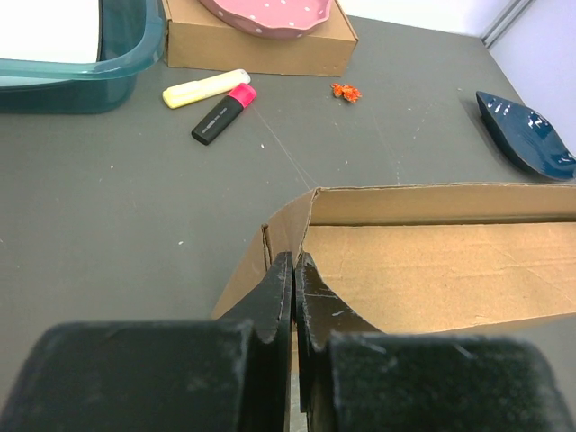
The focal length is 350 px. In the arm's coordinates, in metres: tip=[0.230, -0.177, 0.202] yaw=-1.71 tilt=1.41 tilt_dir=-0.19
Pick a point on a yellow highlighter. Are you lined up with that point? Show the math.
Yellow highlighter: at (176, 96)
Where the gripper would land if lowered vertically: (294, 261)
Gap right in the picture ≈ -0.086 m
Gap up in the picture ≈ 0.264 m
Picture right, in the arm's axes = (cos(yaw), sin(yaw)) = (cos(-1.71), sin(-1.71)) = (-0.139, -0.990)
Picture up, in the arm's axes = (-sin(yaw), cos(yaw)) = (0.990, -0.139)
Move = gap right × picture right + gap up × picture up = -0.086 × (-0.139, -0.990) + 0.264 × (0.990, -0.139) = (0.273, 0.048) m
New position = tip + move = (0.230, -0.177) + (0.273, 0.048) = (0.503, -0.129) m
Length of the move = √(0.273² + 0.048²) = 0.277 m
Lined up (within 0.02 m)? 0.277 ≥ 0.02, so no
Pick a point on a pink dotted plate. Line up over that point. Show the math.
Pink dotted plate: at (266, 18)
Where the gripper would land if lowered vertically: (294, 261)
Gap right in the picture ≈ -0.001 m
Gap up in the picture ≈ 0.372 m
Picture right, in the arm's axes = (cos(yaw), sin(yaw)) = (cos(-1.71), sin(-1.71)) = (-0.139, -0.990)
Picture up, in the arm's axes = (-sin(yaw), cos(yaw)) = (0.990, -0.139)
Move = gap right × picture right + gap up × picture up = -0.001 × (-0.139, -0.990) + 0.372 × (0.990, -0.139) = (0.368, -0.051) m
New position = tip + move = (0.230, -0.177) + (0.368, -0.051) = (0.598, -0.228) m
Length of the move = √(0.368² + (-0.051)²) = 0.372 m
Lined up to begin with (within 0.02 m)? 0.372 ≥ 0.02, so no
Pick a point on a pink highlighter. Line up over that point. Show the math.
Pink highlighter: at (229, 108)
Where the gripper would land if lowered vertically: (294, 261)
Gap right in the picture ≈ -0.026 m
Gap up in the picture ≈ 0.264 m
Picture right, in the arm's axes = (cos(yaw), sin(yaw)) = (cos(-1.71), sin(-1.71)) = (-0.139, -0.990)
Picture up, in the arm's axes = (-sin(yaw), cos(yaw)) = (0.990, -0.139)
Move = gap right × picture right + gap up × picture up = -0.026 × (-0.139, -0.990) + 0.264 × (0.990, -0.139) = (0.265, -0.011) m
New position = tip + move = (0.230, -0.177) + (0.265, -0.011) = (0.495, -0.188) m
Length of the move = √(0.265² + (-0.011)²) = 0.265 m
Lined up to begin with (within 0.02 m)? 0.265 ≥ 0.02, so no
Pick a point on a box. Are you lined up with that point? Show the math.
Box: at (202, 42)
Where the gripper would land if lowered vertically: (294, 261)
Gap right in the picture ≈ -0.070 m
Gap up in the picture ≈ 0.336 m
Picture right, in the arm's axes = (cos(yaw), sin(yaw)) = (cos(-1.71), sin(-1.71)) = (-0.139, -0.990)
Picture up, in the arm's axes = (-sin(yaw), cos(yaw)) = (0.990, -0.139)
Move = gap right × picture right + gap up × picture up = -0.070 × (-0.139, -0.990) + 0.336 × (0.990, -0.139) = (0.342, 0.023) m
New position = tip + move = (0.230, -0.177) + (0.342, 0.023) = (0.572, -0.154) m
Length of the move = √(0.342² + 0.023²) = 0.343 m
Lined up (within 0.02 m)? 0.343 ≥ 0.02, so no
